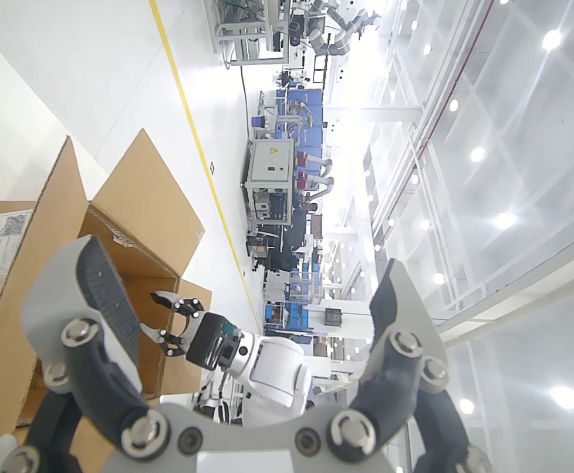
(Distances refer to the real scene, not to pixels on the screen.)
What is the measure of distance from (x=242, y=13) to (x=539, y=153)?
12.717 ft

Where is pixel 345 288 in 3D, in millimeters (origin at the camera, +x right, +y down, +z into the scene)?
(1431, 1288, 7085)

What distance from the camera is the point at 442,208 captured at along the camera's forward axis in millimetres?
5420

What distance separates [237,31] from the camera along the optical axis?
3.126m

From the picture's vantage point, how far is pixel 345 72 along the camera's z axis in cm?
647.5

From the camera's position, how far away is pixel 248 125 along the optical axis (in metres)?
4.982

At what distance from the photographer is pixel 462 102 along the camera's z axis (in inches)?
193.39

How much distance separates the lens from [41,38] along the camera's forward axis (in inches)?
37.57

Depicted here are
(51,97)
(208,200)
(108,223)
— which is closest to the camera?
(108,223)

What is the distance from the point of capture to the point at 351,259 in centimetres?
709.8

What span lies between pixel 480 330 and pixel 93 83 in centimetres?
547.4

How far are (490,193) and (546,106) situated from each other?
1.309 metres

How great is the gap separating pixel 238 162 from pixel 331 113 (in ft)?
10.199

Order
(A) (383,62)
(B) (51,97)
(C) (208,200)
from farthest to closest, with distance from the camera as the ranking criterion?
(A) (383,62), (C) (208,200), (B) (51,97)

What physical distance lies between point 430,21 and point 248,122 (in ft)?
12.594

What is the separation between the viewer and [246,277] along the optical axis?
5294 mm

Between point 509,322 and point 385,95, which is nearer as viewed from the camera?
point 509,322

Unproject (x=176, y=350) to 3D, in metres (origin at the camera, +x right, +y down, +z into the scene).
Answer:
(-0.171, 0.178, 0.413)

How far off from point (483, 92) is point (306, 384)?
551.1 centimetres

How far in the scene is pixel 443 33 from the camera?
5.059m

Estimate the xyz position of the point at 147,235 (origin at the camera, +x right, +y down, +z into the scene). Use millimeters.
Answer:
(-213, -2, 408)

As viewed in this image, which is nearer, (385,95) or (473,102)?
(473,102)

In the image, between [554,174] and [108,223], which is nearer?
[108,223]
